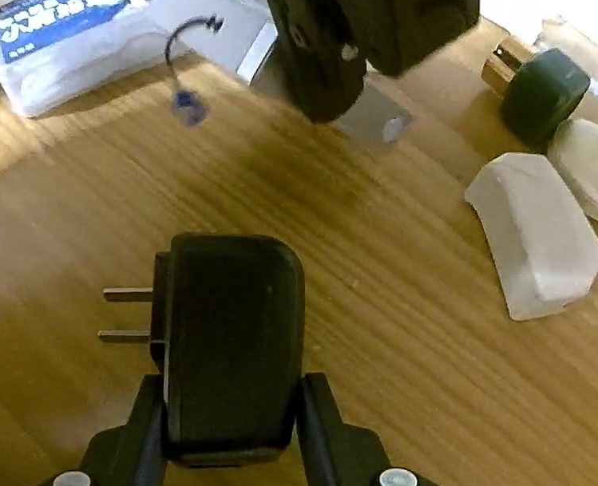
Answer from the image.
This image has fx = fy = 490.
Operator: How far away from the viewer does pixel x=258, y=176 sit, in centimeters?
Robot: 18.7
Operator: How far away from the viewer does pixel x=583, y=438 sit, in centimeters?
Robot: 15.2
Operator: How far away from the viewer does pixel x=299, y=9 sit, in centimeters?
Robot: 8.4
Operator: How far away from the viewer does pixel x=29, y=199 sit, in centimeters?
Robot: 17.2
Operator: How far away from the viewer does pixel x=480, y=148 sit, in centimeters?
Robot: 20.7
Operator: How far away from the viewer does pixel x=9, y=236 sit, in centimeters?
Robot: 16.4
